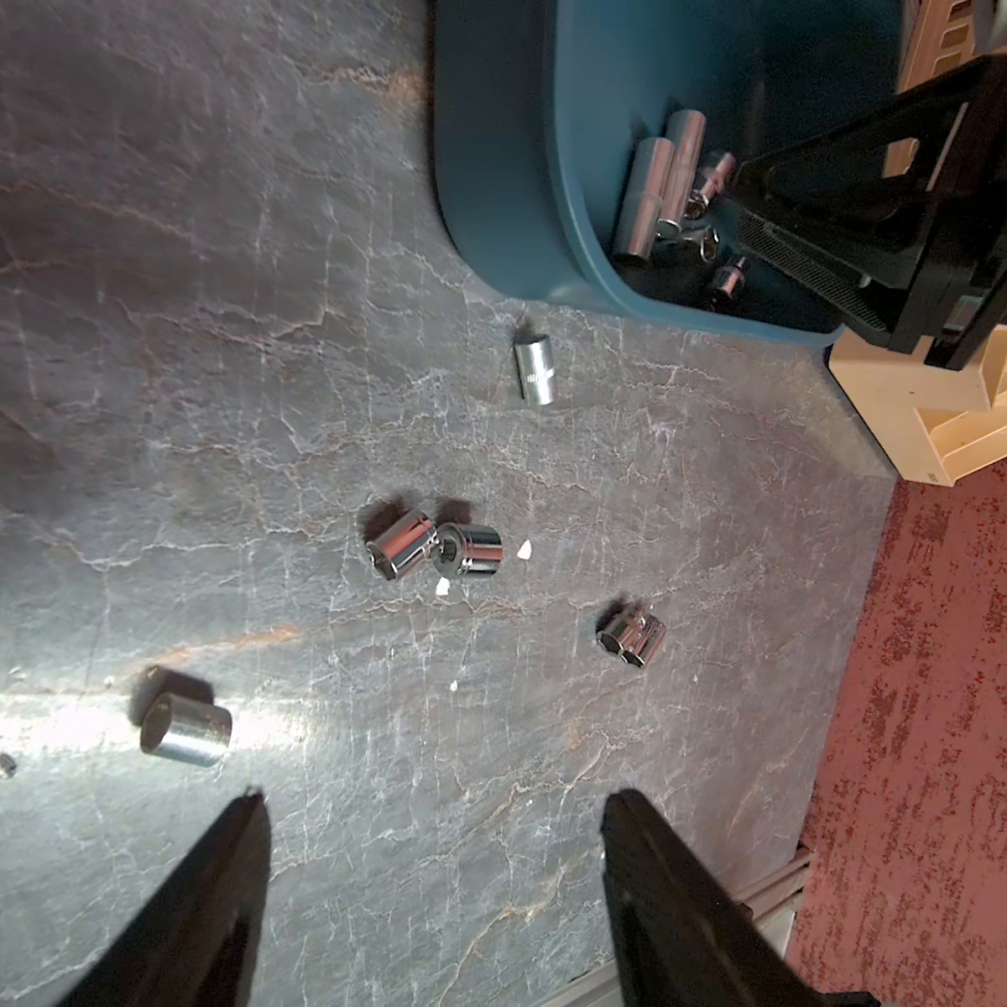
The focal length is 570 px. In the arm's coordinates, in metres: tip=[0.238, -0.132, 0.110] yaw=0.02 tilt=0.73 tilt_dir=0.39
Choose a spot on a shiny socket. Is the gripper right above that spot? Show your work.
Shiny socket: pixel (405, 543)
Going straight down, the gripper lands at: (220, 620)
Error right in the picture ≈ 0.059 m
Error up in the picture ≈ 0.014 m
Picture right, in the arm's axes = (cos(yaw), sin(yaw)) = (cos(0.02), sin(0.02)) = (1.000, 0.020)
Picture up, in the arm's axes = (-sin(yaw), cos(yaw)) = (-0.020, 1.000)
Move = error right * picture right + error up * picture up = 0.059 * (1.000, 0.020) + 0.014 * (-0.020, 1.000) = (0.059, 0.015) m
New position = tip + move = (0.238, -0.132) + (0.059, 0.015) = (0.297, -0.117) m
Length of the move = sqrt(0.059^2 + 0.015^2) = 0.061 m
Lined up (within 0.02 m)? 0.061 >= 0.02, so no
